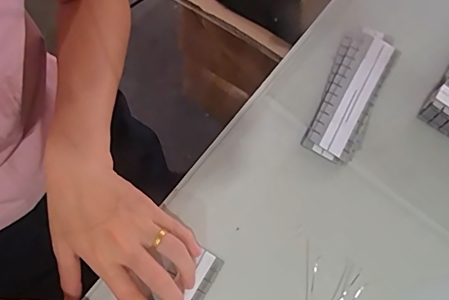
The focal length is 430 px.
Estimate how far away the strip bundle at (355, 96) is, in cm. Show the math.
Edge pixels: (376, 32), (324, 158)
True size: about 12.7 cm
Size in the image = sqrt((376 - 324)^2 + (158 - 32)^2) = 136 px
Distance = focal length * true size / size in the image = 430 * 12.7 / 136 = 40.2 cm
